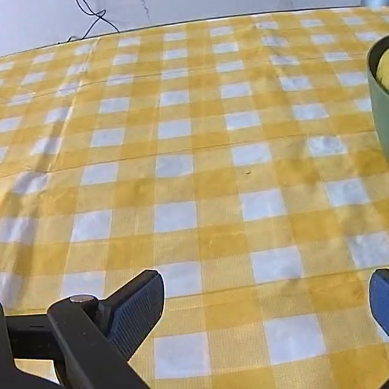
Q1. Depth of pixel (47, 2) from the viewer in mm?
A1. Roughly 1592 millimeters.

Q2. Depth of pixel (248, 199) from the viewer in mm?
A2. Roughly 314 millimeters.

Q3. Depth of pixel (105, 203) from the viewer in mm?
A3. Roughly 331 millimeters.

Q4. Depth of pixel (269, 0) from the viewer in mm?
A4. Roughly 1656 millimeters.

Q5. Depth of pixel (183, 371) from the viewer in mm?
A5. Roughly 222 millimeters.

Q6. Depth of pixel (162, 129) from the viewer in mm?
A6. Roughly 395 millimeters.

